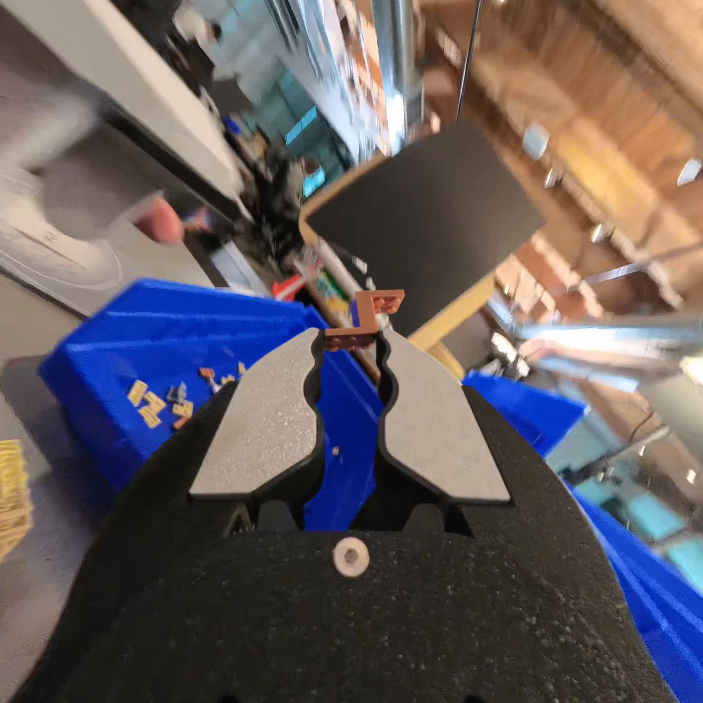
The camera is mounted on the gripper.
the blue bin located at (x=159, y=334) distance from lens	0.209 m
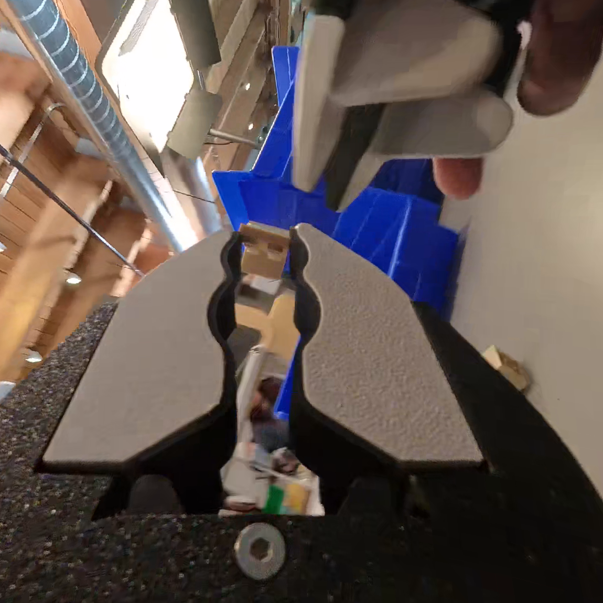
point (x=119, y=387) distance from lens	0.074 m
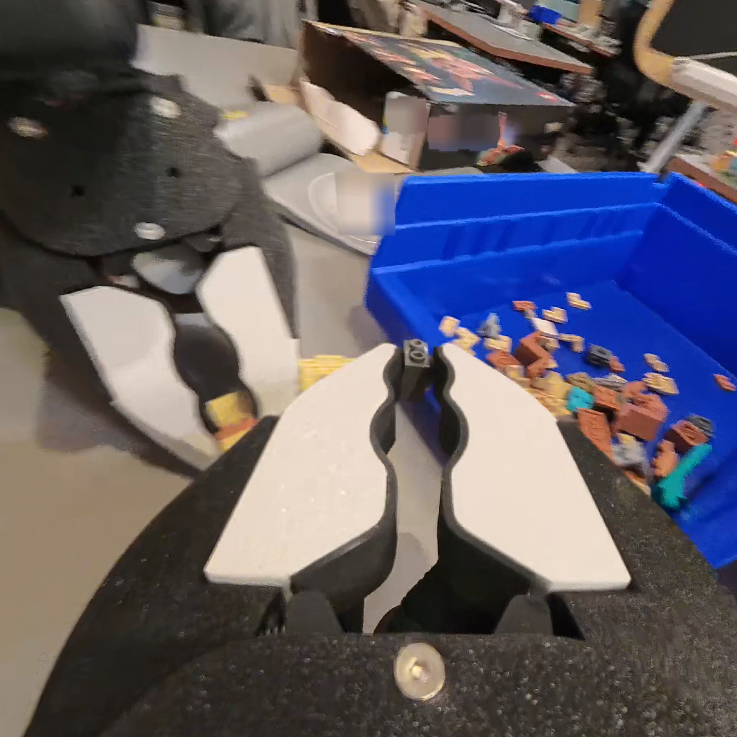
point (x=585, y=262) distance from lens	0.346 m
